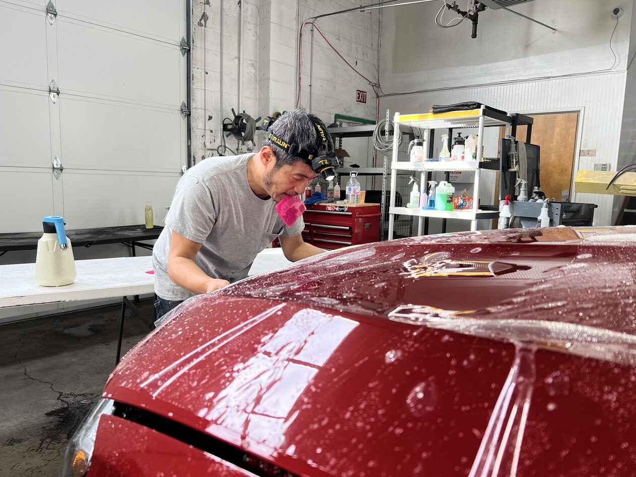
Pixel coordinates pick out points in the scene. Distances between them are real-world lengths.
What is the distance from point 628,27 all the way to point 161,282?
22.3ft

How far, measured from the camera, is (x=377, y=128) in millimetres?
5379

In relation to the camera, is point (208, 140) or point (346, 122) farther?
point (346, 122)

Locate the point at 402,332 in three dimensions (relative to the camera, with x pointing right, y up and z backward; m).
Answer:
(0.07, -0.08, -0.38)

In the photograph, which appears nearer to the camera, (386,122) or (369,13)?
(386,122)

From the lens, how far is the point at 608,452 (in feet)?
0.88

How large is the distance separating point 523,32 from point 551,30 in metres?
0.38

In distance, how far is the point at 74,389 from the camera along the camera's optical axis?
2775 mm

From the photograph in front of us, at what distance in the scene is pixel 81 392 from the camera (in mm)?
2742

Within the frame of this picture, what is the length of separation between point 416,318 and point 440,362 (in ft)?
0.19

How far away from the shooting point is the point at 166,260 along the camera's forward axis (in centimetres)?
162

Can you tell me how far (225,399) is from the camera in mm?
396

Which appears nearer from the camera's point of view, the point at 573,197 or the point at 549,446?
the point at 549,446

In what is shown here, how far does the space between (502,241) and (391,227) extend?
372 centimetres

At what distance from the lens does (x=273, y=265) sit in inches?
96.7

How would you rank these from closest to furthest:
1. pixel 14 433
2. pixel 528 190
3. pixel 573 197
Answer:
pixel 14 433 → pixel 528 190 → pixel 573 197

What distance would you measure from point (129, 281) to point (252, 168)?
3.39 ft

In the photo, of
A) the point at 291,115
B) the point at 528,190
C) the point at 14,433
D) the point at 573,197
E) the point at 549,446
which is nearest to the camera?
the point at 549,446

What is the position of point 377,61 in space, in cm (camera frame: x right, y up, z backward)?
(106, 315, -787)

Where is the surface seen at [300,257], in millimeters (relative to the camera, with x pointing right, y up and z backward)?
(-74, -83, -1886)

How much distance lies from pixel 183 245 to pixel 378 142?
4386 millimetres

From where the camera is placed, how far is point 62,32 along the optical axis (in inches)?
158

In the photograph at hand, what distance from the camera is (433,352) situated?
0.35m
